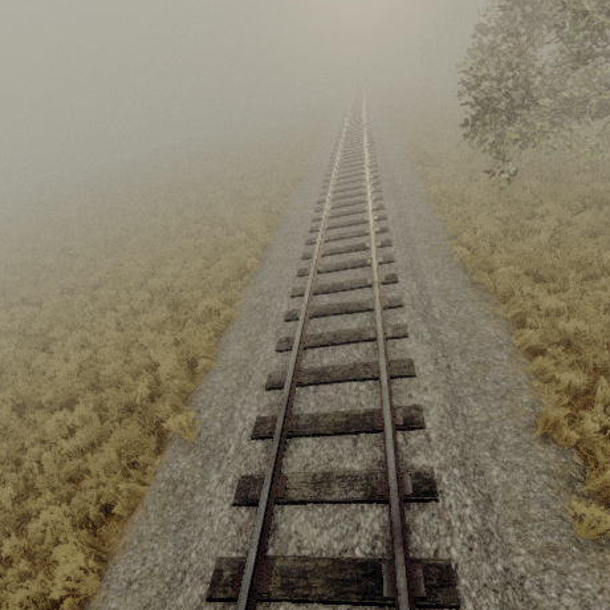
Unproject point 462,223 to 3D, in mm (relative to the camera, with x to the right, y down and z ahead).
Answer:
(4579, -2423, 12548)

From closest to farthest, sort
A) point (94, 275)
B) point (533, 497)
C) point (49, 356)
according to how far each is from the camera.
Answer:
point (533, 497) < point (49, 356) < point (94, 275)

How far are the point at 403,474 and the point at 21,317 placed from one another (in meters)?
13.9

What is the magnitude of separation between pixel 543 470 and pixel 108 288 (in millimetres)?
13225

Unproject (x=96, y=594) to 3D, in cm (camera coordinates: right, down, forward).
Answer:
(-253, 348, 515)

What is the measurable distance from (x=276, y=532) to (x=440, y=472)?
208cm

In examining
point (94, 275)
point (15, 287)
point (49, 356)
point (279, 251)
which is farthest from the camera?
point (15, 287)

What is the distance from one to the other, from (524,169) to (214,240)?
467 inches

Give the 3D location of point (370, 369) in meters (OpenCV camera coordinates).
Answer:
(1.07, 1.04, 7.12)

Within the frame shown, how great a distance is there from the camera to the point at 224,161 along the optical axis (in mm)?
34513

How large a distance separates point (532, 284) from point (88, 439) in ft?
31.1

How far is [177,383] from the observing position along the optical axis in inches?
331

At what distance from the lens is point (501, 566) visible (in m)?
4.36

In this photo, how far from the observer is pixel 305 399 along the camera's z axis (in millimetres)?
6892

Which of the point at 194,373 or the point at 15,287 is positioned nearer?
the point at 194,373

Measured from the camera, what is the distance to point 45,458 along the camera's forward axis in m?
7.64

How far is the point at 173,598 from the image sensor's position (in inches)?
186

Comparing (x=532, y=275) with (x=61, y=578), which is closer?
(x=61, y=578)

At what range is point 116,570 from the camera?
5228 mm

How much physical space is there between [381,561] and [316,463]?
153cm

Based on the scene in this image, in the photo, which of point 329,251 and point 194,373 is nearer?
point 194,373

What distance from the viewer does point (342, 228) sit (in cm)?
1344

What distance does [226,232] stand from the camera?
17.6m
